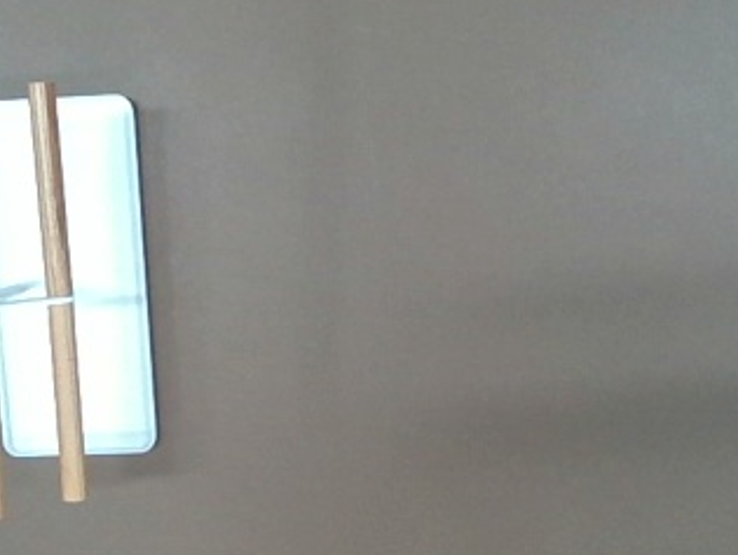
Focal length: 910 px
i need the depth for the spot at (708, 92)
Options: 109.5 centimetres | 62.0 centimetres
62.0 centimetres
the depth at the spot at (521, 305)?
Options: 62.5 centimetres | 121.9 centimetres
62.5 centimetres
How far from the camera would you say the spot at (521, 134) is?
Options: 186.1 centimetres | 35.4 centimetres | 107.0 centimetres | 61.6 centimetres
61.6 centimetres
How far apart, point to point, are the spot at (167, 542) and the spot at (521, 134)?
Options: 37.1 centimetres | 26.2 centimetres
37.1 centimetres
